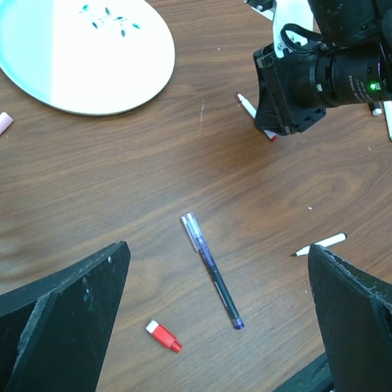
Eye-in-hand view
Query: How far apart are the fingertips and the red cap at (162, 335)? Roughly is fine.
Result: ~21 cm
